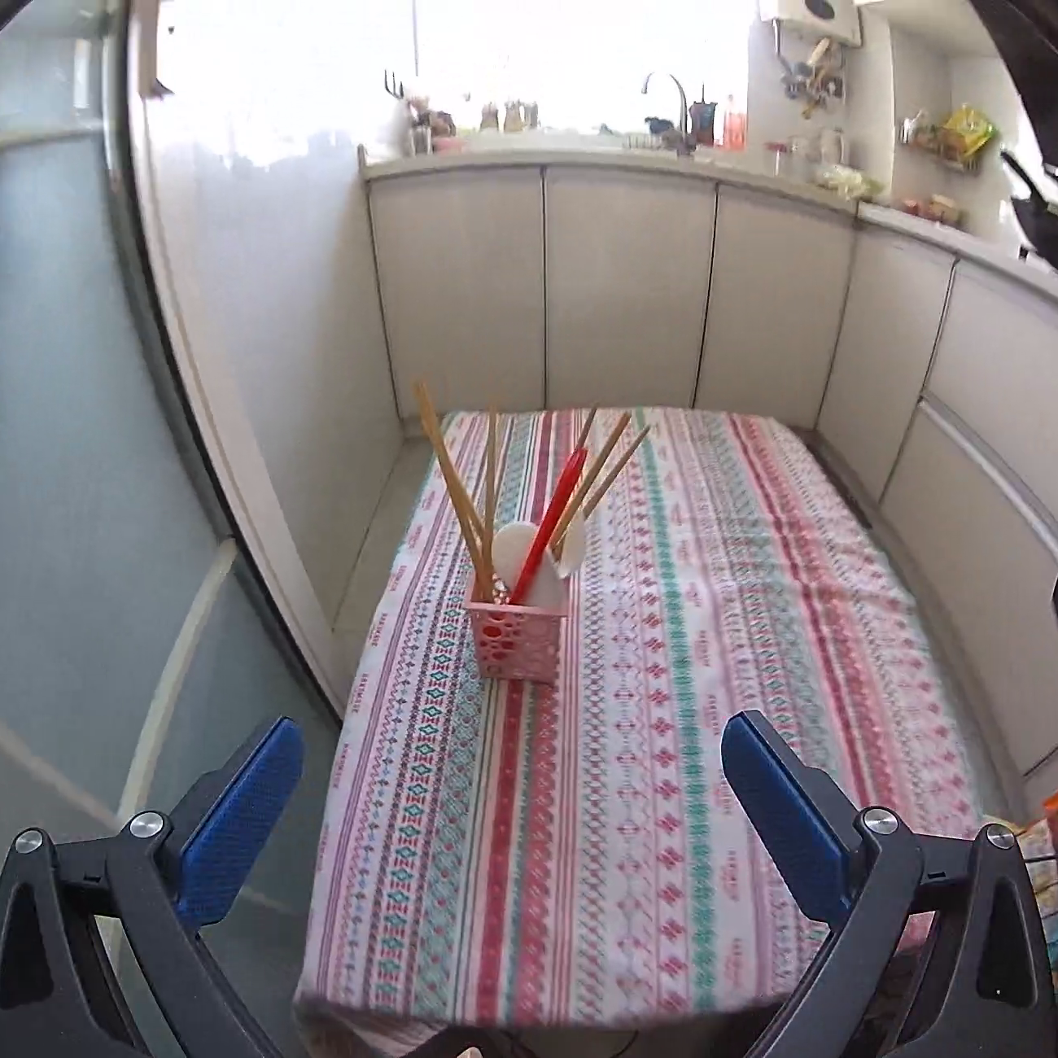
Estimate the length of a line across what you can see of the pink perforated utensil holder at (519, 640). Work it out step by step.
Physical size ≈ 7.0 cm
Opposite edges: (473, 635), (560, 646)
Size in pixels = sqrt((560 - 473)^2 + (646 - 635)^2) = 88 px
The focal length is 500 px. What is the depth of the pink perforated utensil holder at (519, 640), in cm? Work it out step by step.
Distance from the camera = focal length * physical size / size in pixels = 500 * 7.0 / 88 = 39.8 cm
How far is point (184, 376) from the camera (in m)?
0.29
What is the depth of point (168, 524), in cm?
30.9
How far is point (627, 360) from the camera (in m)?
1.19
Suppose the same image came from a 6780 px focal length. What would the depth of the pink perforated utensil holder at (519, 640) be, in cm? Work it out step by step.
Distance from the camera = focal length * physical size / size in pixels = 6780 * 7.0 / 88 = 539.3 cm
